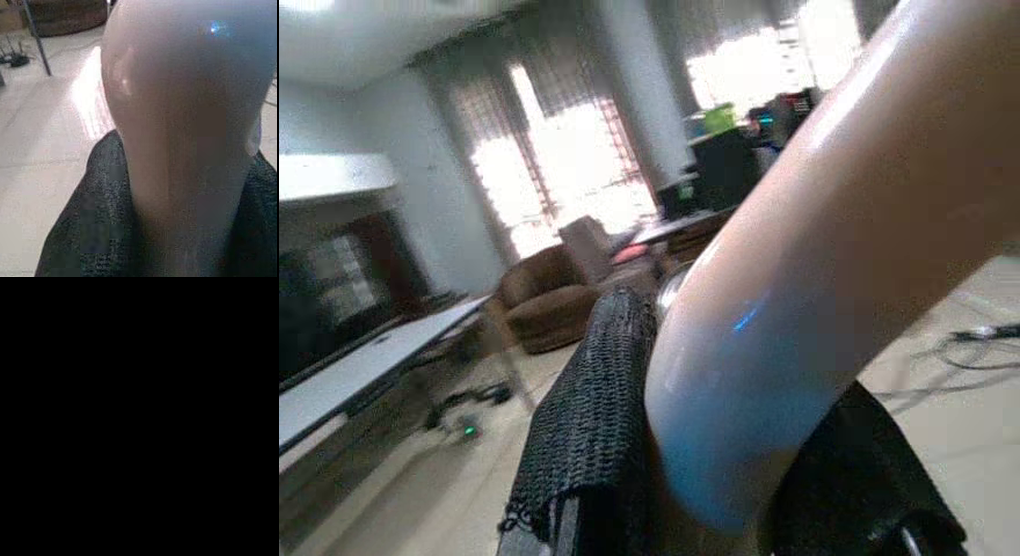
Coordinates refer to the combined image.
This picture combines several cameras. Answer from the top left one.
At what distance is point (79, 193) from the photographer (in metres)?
0.073

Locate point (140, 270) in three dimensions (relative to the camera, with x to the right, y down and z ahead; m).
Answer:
(0.000, 0.024, 0.069)

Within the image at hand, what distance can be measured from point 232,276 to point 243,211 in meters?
0.015

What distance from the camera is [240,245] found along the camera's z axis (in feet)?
0.236

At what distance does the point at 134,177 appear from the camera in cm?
6.1

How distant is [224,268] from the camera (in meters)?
0.076

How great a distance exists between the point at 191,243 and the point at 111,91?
3.0cm

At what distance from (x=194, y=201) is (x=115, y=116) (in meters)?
0.018

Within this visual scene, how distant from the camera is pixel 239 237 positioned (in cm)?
7.3

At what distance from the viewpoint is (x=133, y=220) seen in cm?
6.7

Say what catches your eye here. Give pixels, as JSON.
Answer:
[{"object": "rounded pale knob", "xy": [189, 66]}]

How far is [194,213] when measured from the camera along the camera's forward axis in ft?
0.199

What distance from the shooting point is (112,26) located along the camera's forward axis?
2.47 inches

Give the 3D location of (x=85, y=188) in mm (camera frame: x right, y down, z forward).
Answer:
(-10, 10, 72)
